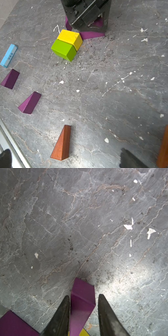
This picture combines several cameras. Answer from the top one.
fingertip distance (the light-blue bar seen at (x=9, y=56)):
42 cm.
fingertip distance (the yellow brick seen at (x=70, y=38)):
25 cm.
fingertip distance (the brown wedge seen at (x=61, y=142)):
12 cm.
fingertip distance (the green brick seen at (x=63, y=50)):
23 cm.
